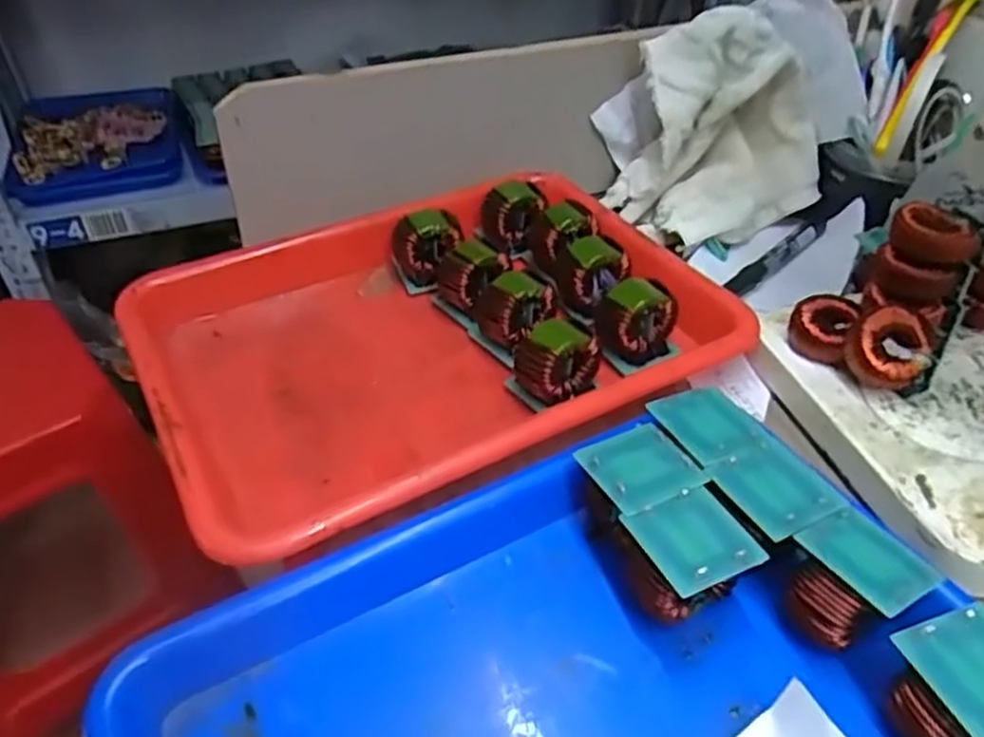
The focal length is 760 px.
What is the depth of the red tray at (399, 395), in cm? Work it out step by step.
Edges: (181, 506), (755, 316)
Real size ≈ 38.0 cm
Size in pixels = √((755 - 181)² + (506 - 316)²) = 605 px
Depth = focal length · real size / size in pixels = 760 · 38.0 / 605 = 47.7 cm
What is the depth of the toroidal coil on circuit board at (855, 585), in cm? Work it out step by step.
Edges: (795, 620), (912, 550)
Real size ≈ 6.0 cm
Size in pixels = √((912 - 795)² + (620 - 550)²) = 136 px
Depth = focal length · real size / size in pixels = 760 · 6.0 / 136 = 33.5 cm
